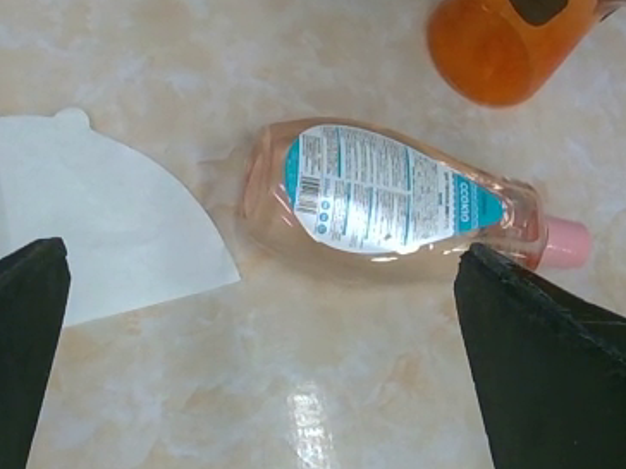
How big is the depth gap between point <437, 444> and point <122, 433>?
A) 1.9cm
B) 5.9cm
C) 10.6cm
D) 3.3cm
Answer: B)
Compute the depth of the peach lotion bottle at pixel <391, 191> in camera coordinates.
A) 35.1cm
B) 71.4cm
C) 17.3cm
D) 145.1cm
Answer: A)
I need to know if point <114, 153> is closer than 56cm to the camera.
A) No
B) Yes
Answer: B)
Report the point-to-point distance between the peach lotion bottle at pixel <391, 191> and point <207, 277>.
A) 10.6cm
B) 18.0cm
Answer: A)
Distance of point <69, 122> from the lens?
A) 34.9cm
B) 53.7cm
C) 22.7cm
D) 82.5cm
Answer: A)
Find the distance between point <81, 442> and the camera.
A) 68.3cm
B) 31.1cm
C) 150.0cm
Answer: B)
